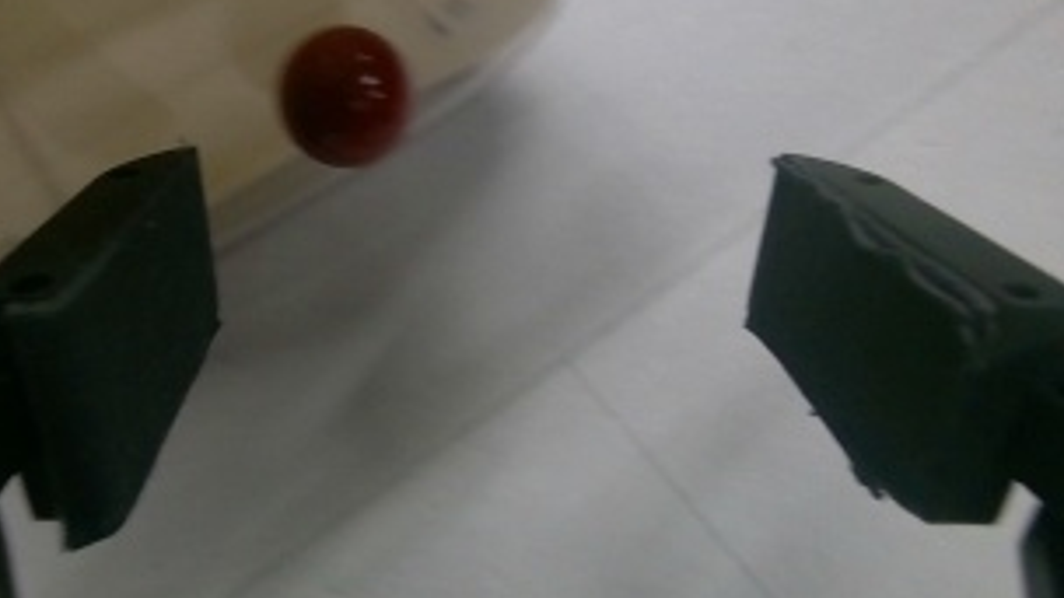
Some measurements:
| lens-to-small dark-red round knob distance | 9 centimetres |
